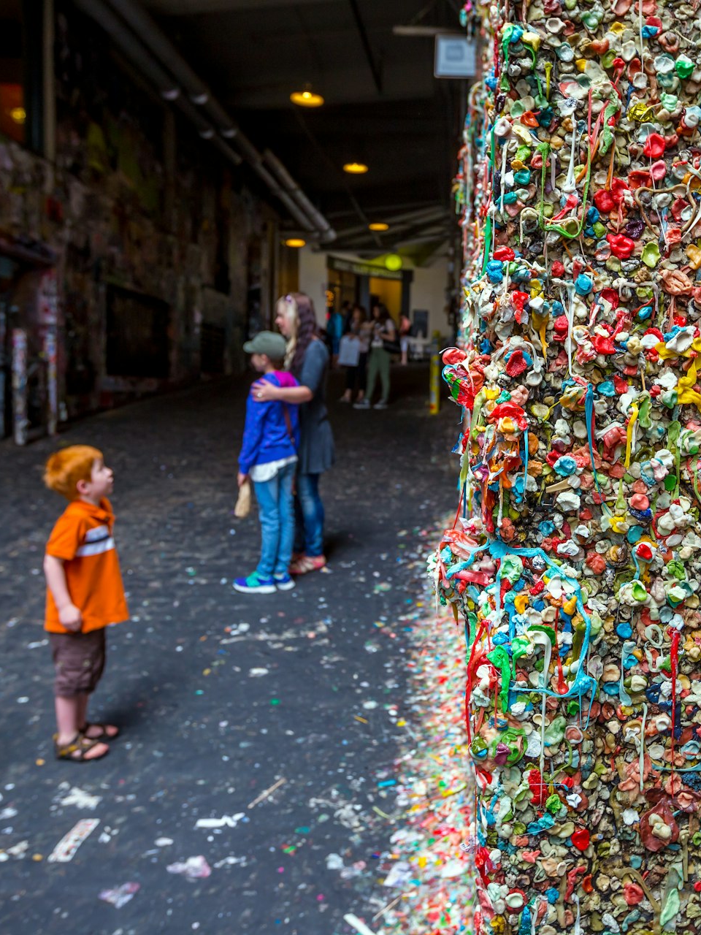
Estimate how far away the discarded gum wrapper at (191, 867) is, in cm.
258.8
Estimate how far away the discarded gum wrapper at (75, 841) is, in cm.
274.2
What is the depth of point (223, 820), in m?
2.832
